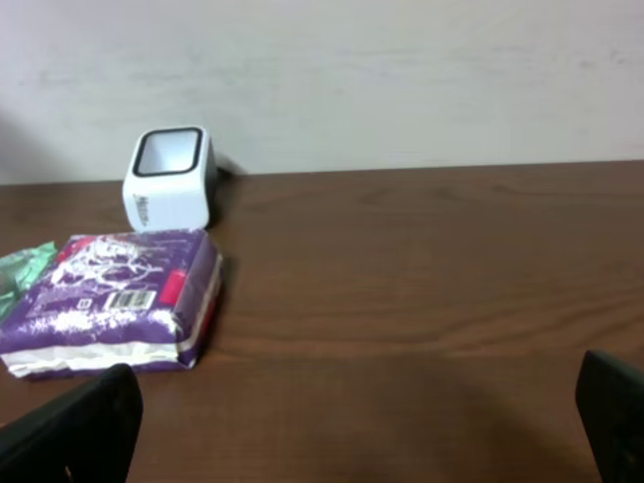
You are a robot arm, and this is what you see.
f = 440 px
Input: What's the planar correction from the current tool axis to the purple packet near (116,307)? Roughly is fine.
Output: Left: 16 cm and down: 9 cm.
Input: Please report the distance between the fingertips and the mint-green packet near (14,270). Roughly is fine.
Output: About 39 cm.
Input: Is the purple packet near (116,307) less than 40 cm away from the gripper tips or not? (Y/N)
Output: Y
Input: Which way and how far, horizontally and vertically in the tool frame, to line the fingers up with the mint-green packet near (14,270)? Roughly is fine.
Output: Left: 29 cm and down: 11 cm.
